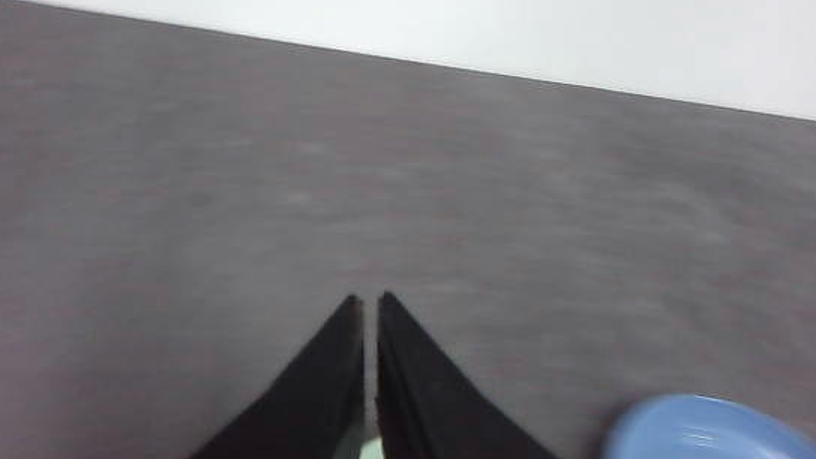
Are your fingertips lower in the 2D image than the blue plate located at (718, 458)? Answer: No.
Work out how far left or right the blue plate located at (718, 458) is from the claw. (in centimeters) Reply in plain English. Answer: To line the gripper up with the blue plate located at (718, 458), it needs to move 23 centimeters right.
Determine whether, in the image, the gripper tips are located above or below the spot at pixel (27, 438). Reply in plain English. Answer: The gripper tips appear above the spot at pixel (27, 438) in the image.
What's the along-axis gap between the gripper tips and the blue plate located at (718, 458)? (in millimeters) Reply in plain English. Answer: Moving straight along its axis, the tool tip reaches the level of the blue plate located at (718, 458) after 245 millimeters.
